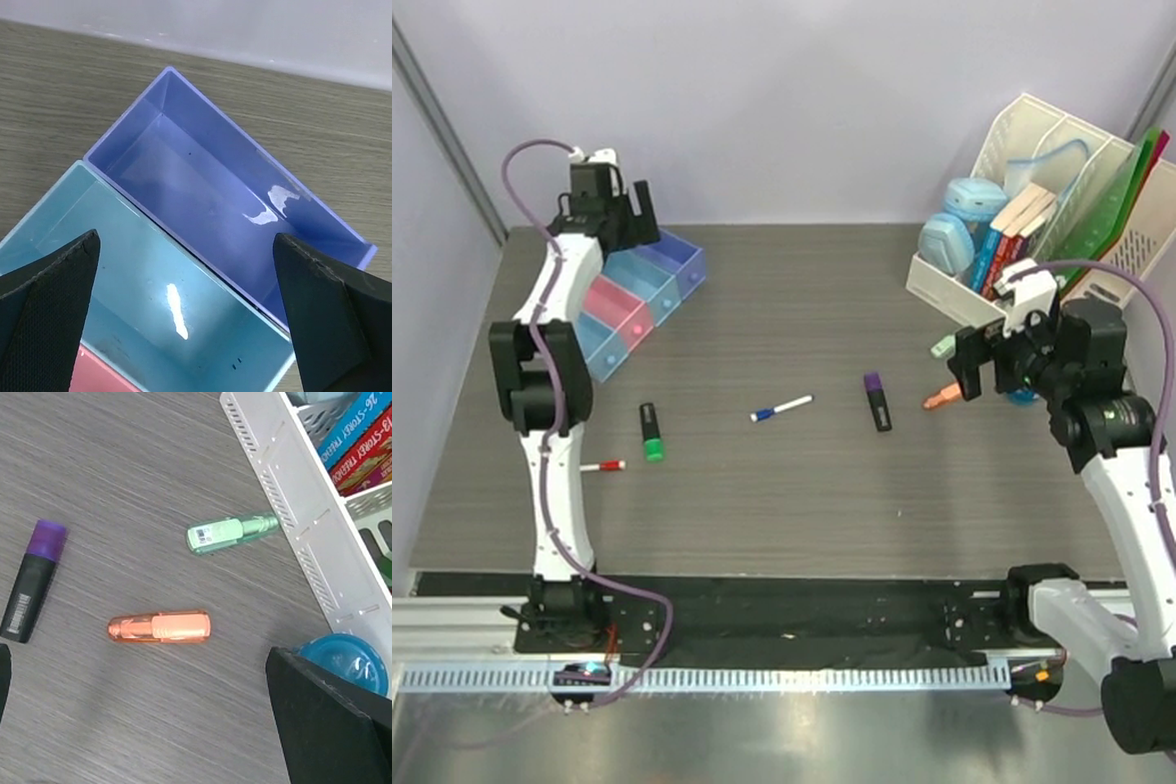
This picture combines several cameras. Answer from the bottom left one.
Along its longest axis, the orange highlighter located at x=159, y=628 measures 8 cm.
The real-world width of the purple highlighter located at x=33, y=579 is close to 3 cm.
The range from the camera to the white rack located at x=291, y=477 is 37 cm.
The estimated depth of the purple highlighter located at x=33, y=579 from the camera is 37 cm.
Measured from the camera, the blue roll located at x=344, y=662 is 31 cm away.
